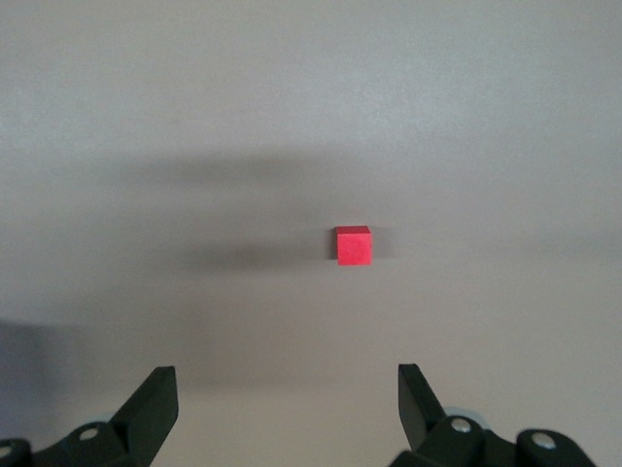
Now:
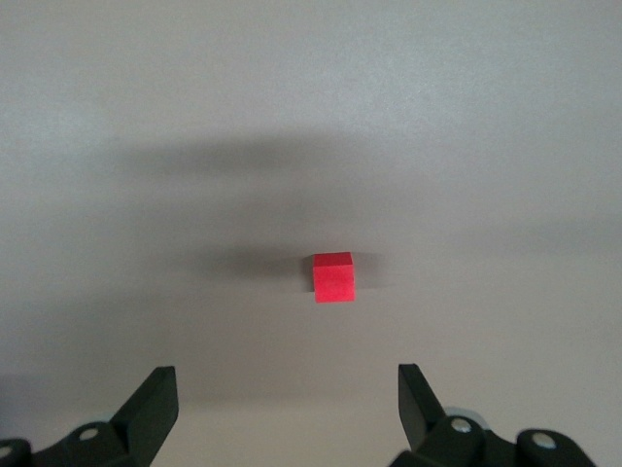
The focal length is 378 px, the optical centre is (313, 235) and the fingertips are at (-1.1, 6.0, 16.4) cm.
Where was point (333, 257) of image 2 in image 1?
[353, 229]
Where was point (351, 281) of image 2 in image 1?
[369, 248]
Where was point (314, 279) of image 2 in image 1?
[336, 246]
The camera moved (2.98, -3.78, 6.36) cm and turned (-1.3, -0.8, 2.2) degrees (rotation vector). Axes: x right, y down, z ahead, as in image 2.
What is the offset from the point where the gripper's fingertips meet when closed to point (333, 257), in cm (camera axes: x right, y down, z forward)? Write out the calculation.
Same point in image 1: (353, 229)
Lens distortion: small
Corrected for the turn = (353, 229) rotated by (1.3, 0.8, -2.2) degrees = (358, 219)
Shift in y = 219 - 257 = -38 px
Pixels from centre = 219 - 235 = -16 px
Depth = (focal length * move down - pixels from centre * move ahead) / shift = (378 * (-3.78) - (-16) * 6.36) / (-38) = (-1428.84 - (-101.76)) / (-38) = -1327.08 / (-38) = 34.9 cm
Right of the camera = (x - centre x) * depth / focal length = (333 - 313) * 34.9 / 378 = 1.8 cm
Down from the camera = (y - centre y) * depth / focal length = (257 - 235) * 34.9 / 378 = 2.0 cm
Offset = (right, down, depth) - fingertips = (1.8, 2.0, 34.9) - (-1.1, 6.0, 16.4) = (2.9, -4.0, 18.5) cm
Between the fingers? no
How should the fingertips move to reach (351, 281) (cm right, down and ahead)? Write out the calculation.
Same point in image 1: (369, 248)
Lens distortion: small
Corrected for the turn = (369, 248) rotated by (1.3, 0.8, -2.2) degrees = (375, 237)
Shift in y = 237 - 281 = -44 px
Pixels from centre = 237 - 235 = 2 px
Depth = (focal length * move down - pixels from centre * move ahead) / shift = (378 * (-3.78) - 2 * 6.36) / (-44) = (-1428.84 - 12.72) / (-44) = -1441.56 / (-44) = 32.8 cm
Right of the camera = (x - centre x) * depth / focal length = (351 - 313) * 32.8 / 378 = 3.3 cm
Down from the camera = (y - centre y) * depth / focal length = (281 - 235) * 32.8 / 378 = 4.0 cm
Offset = (right, down, depth) - fingertips = (3.3, 4.0, 32.8) - (-1.1, 6.0, 16.4) = (4.4, -2.0, 16.4) cm
Between the fingers? no
